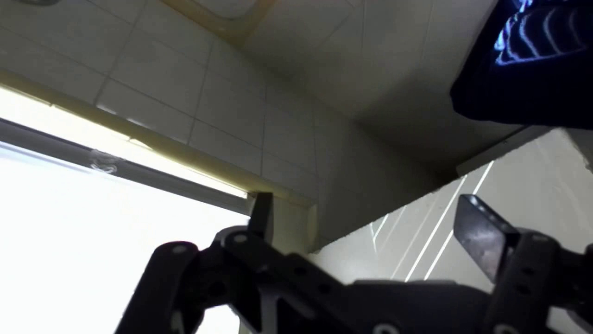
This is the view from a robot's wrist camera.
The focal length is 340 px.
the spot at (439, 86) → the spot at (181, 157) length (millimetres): 502
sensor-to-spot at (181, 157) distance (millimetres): 418
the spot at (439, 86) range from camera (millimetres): 658
